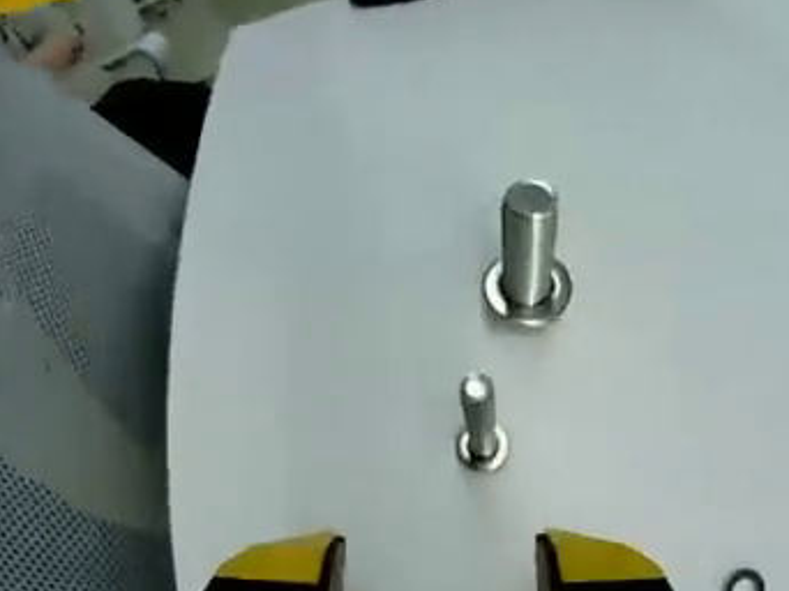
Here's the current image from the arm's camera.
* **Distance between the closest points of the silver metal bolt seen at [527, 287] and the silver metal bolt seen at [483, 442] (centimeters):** 4.0 cm
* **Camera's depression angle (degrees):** 54 deg
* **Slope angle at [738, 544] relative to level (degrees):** 0 deg
